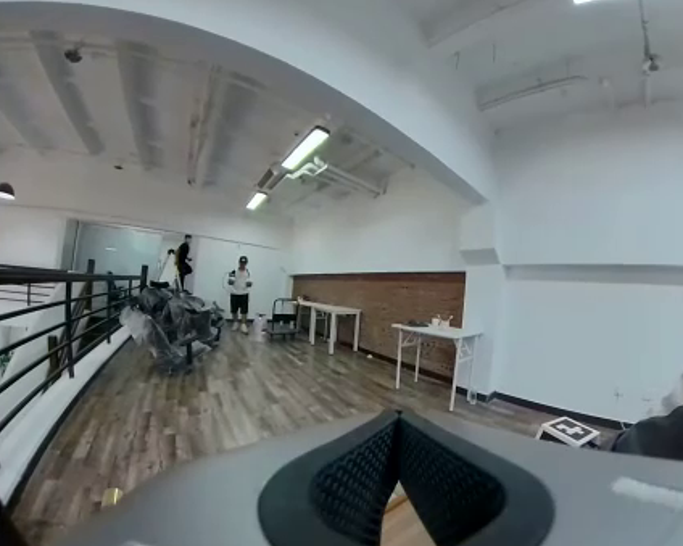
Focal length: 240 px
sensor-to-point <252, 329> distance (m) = 5.2
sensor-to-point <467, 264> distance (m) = 2.4
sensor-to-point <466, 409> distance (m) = 1.9
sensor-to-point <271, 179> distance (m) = 4.0
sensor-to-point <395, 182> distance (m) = 3.8
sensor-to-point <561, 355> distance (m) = 1.6
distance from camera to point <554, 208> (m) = 1.7
